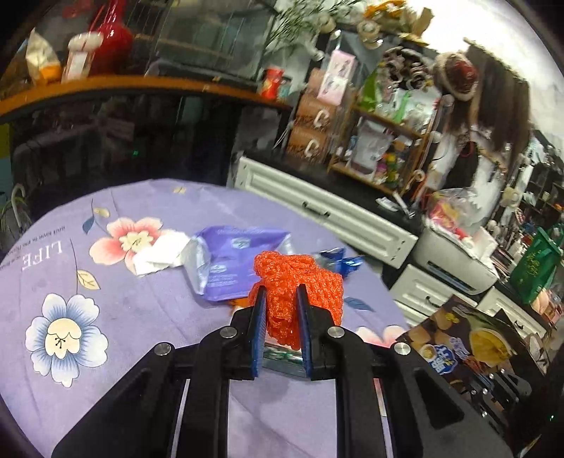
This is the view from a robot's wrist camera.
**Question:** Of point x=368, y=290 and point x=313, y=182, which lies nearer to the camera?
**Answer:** point x=368, y=290

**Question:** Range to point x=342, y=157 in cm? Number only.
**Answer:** 95.5

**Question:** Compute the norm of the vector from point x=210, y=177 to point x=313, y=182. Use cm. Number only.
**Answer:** 91.2

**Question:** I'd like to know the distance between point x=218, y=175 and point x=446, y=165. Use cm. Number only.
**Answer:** 139.8

